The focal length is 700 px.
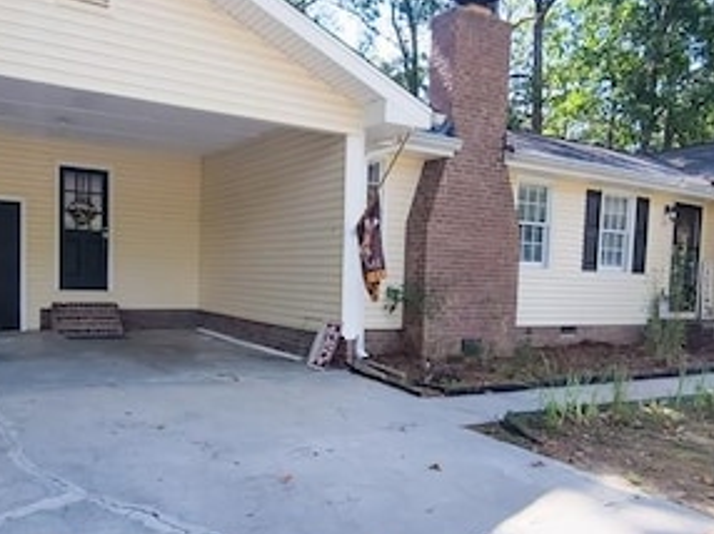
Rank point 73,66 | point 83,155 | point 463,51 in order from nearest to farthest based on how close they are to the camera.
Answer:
point 73,66 → point 463,51 → point 83,155

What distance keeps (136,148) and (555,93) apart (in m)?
16.9

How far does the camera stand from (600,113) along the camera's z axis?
949 inches

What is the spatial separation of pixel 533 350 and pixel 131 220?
703 centimetres

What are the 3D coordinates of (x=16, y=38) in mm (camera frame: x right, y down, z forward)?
(-3242, -2139, 6718)

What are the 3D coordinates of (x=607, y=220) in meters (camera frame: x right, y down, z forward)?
(4.20, -0.73, 12.21)

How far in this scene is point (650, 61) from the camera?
73.5 feet

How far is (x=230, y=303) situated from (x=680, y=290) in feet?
26.3

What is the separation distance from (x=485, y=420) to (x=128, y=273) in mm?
7775

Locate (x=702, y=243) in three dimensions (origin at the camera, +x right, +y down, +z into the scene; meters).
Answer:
(6.49, -0.39, 13.71)

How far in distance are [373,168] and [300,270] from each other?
1.70m

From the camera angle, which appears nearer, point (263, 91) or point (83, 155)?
point (263, 91)

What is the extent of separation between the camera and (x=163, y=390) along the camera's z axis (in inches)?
274

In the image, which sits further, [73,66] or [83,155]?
[83,155]

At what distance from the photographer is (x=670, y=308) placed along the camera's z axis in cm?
1291

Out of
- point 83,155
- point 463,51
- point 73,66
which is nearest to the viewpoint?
point 73,66

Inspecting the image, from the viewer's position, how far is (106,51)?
7.18 m

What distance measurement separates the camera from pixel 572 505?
14.1 ft

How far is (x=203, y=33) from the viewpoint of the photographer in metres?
7.78

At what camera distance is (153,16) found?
749 cm

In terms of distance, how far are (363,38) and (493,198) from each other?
1557 centimetres

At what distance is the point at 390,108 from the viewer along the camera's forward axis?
8405mm
